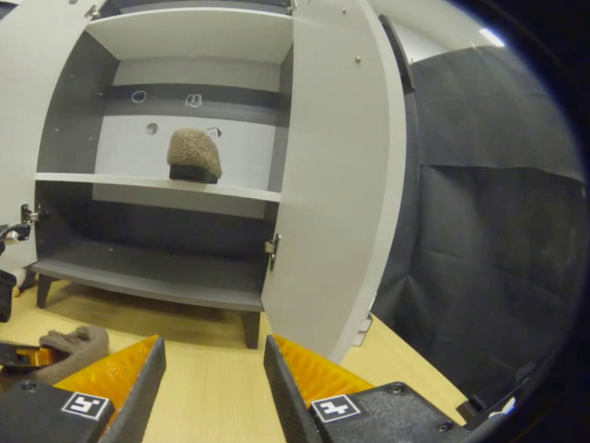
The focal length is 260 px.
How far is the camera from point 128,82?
19.30 inches

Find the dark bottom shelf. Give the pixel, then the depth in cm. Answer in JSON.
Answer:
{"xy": [150, 281], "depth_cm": 35.6}

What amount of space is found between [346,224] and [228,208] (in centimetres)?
46.7

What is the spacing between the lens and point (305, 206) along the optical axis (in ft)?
0.92

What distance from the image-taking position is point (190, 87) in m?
0.55

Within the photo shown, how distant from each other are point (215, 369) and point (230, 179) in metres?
0.49

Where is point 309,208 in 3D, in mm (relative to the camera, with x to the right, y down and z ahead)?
(16, -16, 266)

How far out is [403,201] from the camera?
103.1cm

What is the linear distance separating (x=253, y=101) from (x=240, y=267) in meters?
0.48

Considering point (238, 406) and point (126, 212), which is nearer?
point (238, 406)

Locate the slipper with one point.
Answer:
[73,341]

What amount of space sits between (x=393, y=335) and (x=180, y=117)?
88.4cm

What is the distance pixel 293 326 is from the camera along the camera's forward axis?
24.6 centimetres

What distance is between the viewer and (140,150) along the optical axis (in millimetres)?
542

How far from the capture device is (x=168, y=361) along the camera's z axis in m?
0.31

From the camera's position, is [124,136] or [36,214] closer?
[36,214]

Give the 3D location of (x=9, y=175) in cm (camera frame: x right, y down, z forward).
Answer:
(-42.7, -10.3, 18.7)

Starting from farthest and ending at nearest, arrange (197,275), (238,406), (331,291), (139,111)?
(139,111) → (197,275) → (238,406) → (331,291)

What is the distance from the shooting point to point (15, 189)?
8.21 inches
